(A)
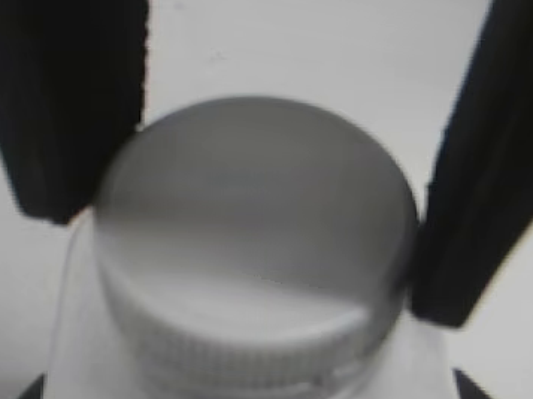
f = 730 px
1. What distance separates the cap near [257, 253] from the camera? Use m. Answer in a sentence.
It's about 0.078 m away.
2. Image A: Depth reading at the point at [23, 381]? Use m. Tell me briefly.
0.180 m from the camera.
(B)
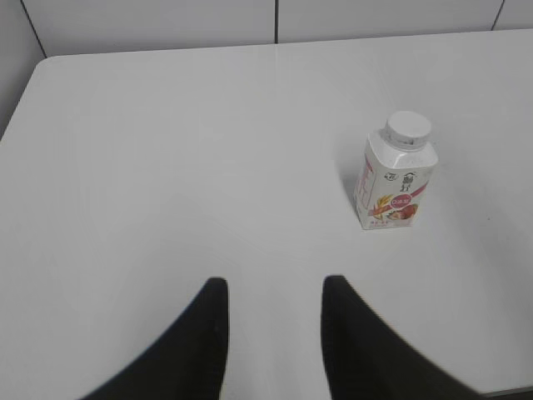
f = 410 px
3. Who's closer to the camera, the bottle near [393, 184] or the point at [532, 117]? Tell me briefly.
Closer: the bottle near [393, 184]
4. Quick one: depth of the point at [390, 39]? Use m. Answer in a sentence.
Its depth is about 0.665 m.
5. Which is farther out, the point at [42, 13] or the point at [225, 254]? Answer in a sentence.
It would be the point at [42, 13].
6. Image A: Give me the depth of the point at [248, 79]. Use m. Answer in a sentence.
It's about 0.252 m away.
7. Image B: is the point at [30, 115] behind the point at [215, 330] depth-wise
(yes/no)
yes
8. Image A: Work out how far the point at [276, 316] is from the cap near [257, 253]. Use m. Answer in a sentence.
My estimate is 0.008 m.
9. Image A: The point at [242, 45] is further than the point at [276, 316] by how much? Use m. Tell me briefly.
0.189 m.
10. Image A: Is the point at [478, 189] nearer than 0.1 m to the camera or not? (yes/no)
yes
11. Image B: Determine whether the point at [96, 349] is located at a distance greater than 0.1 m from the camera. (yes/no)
yes
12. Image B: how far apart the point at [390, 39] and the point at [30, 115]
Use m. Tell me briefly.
About 0.550 m, straight-line.
